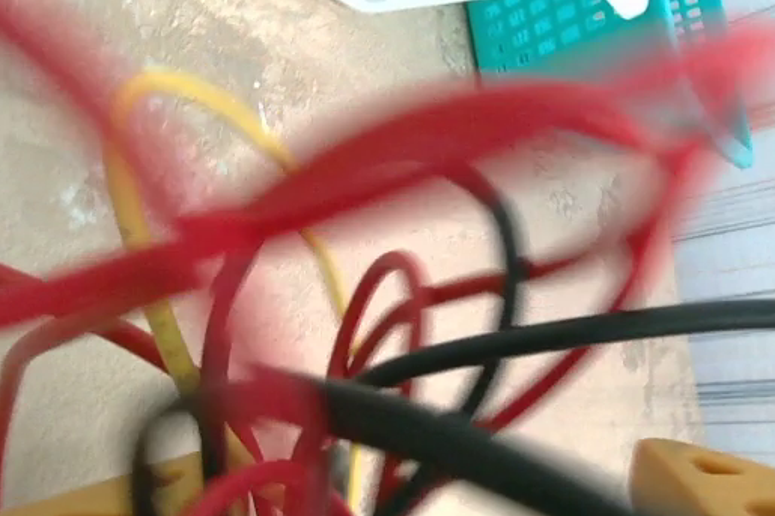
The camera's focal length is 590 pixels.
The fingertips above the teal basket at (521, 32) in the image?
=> No
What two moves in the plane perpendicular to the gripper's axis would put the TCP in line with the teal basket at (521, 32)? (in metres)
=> Right by 0.04 metres and up by 0.04 metres
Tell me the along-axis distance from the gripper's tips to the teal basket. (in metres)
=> Approximately 0.24 metres
